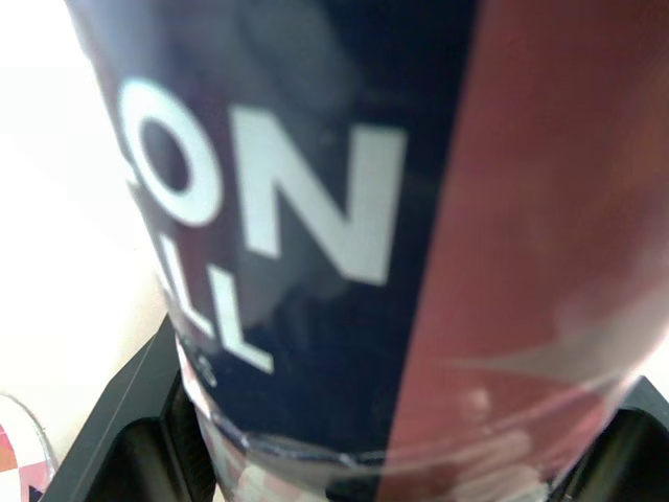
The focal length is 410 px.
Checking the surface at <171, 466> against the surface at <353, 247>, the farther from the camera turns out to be the surface at <171, 466>.
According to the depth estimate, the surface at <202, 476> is 3 in from the camera.
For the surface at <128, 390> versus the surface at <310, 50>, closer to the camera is the surface at <310, 50>.
